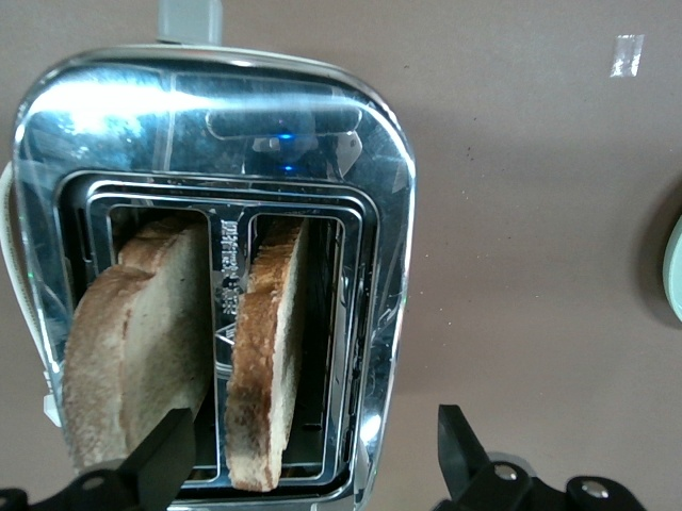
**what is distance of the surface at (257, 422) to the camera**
approx. 0.143 m

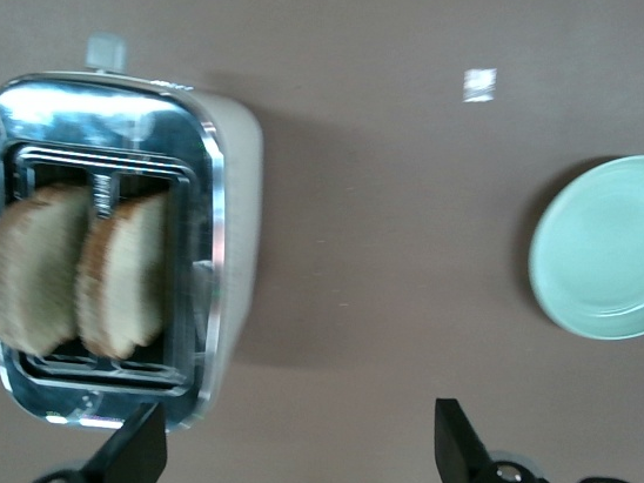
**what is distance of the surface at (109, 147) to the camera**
approx. 0.275 m

